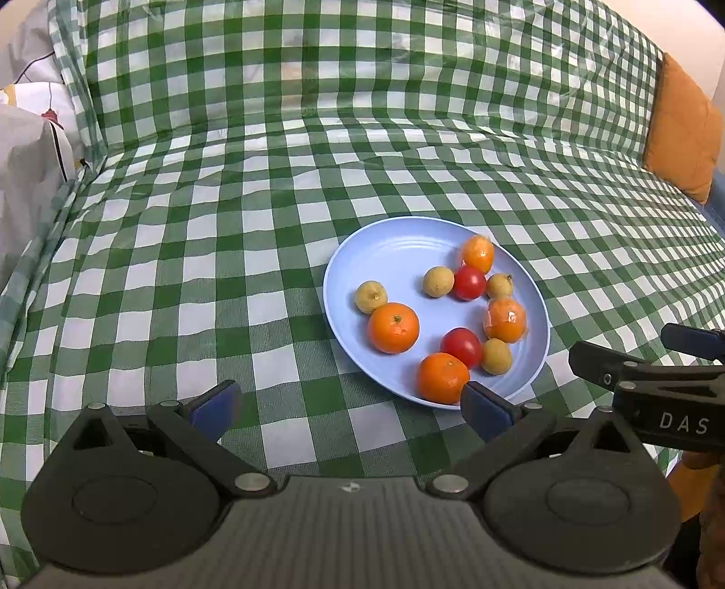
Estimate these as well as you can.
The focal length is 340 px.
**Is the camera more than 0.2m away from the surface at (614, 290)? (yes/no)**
yes

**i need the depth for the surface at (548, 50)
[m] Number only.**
0.474

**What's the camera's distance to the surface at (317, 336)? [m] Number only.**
0.263

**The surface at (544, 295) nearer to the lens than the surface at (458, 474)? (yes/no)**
no

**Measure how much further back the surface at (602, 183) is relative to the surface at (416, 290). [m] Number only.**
0.233

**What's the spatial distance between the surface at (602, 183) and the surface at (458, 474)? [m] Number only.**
0.745

